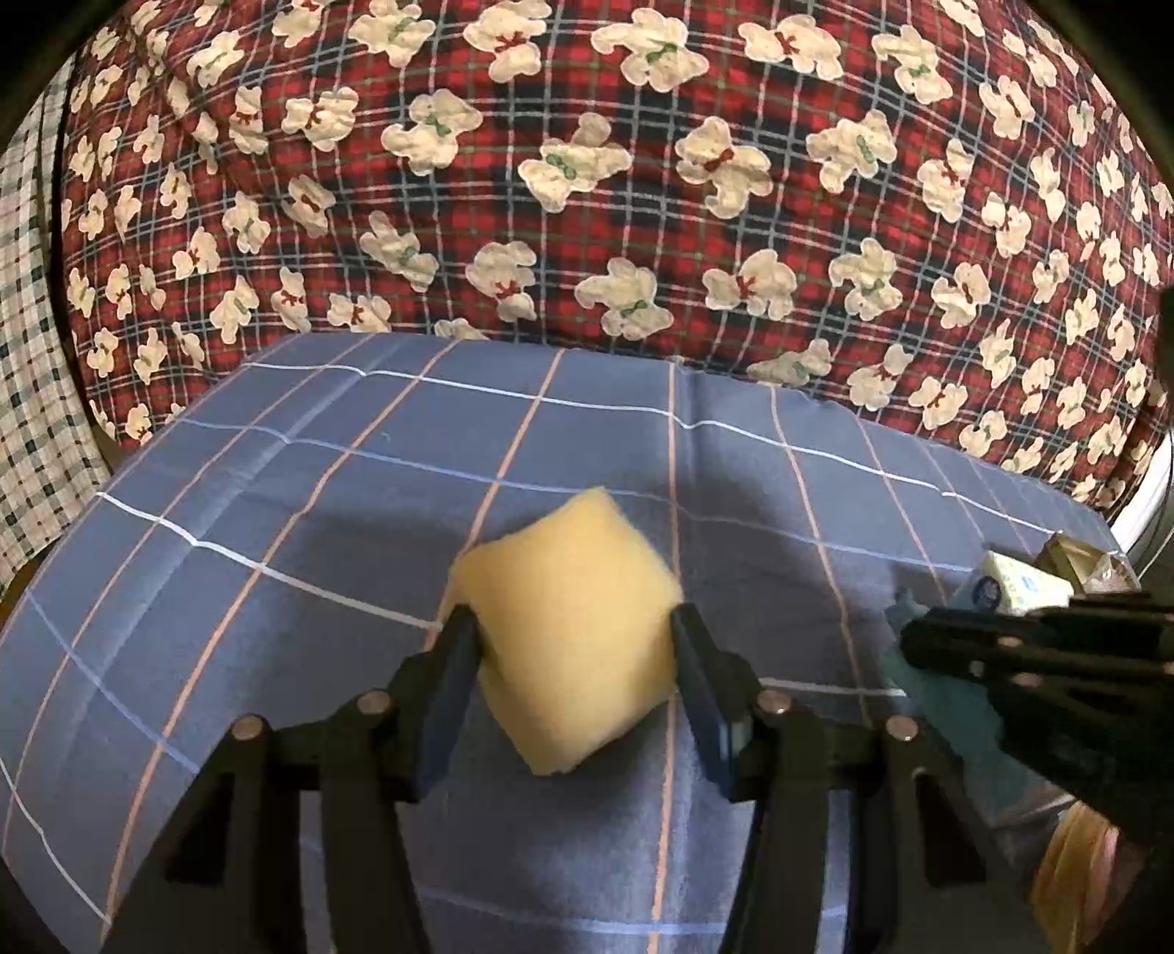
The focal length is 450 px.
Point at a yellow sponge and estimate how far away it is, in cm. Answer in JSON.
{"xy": [572, 597], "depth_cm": 11.1}
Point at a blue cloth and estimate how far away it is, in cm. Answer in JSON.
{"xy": [266, 558], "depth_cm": 16.8}
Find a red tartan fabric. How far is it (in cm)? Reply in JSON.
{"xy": [907, 213], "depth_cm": 21.9}
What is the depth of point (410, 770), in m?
0.06
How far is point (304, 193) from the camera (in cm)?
26.4
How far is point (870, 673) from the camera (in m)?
0.16
